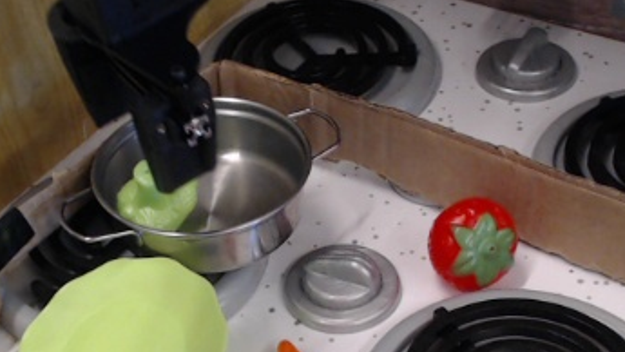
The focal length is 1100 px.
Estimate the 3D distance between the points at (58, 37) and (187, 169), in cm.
7.3
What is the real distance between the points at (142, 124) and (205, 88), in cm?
2.7
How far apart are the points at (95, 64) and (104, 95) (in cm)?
1.4
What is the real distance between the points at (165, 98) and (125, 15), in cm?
3.3
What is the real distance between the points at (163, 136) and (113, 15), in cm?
4.7
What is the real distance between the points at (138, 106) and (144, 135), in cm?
1.5
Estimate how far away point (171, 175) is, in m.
0.431
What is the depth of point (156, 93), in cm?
40.7
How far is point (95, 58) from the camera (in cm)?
45.5
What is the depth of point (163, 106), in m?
0.404
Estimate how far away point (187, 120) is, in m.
0.402
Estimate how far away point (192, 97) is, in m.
0.400
